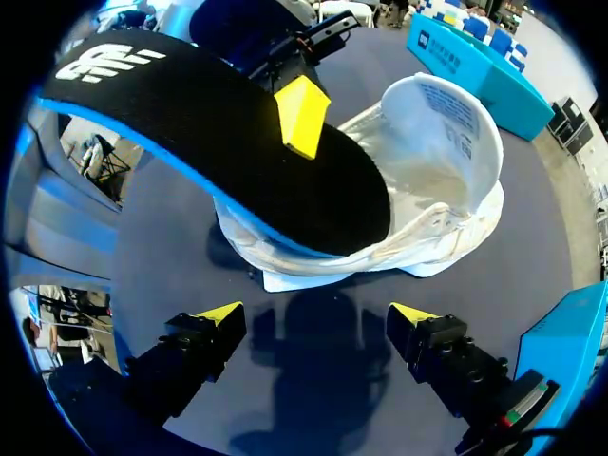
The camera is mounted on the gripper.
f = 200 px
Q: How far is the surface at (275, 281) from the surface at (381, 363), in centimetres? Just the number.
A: 13.3
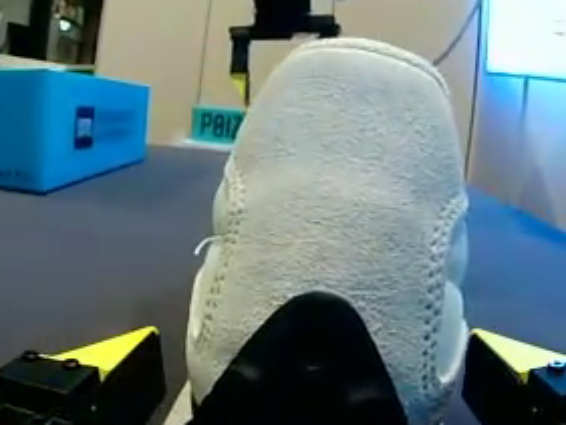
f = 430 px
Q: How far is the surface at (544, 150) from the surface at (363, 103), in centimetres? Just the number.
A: 260.9
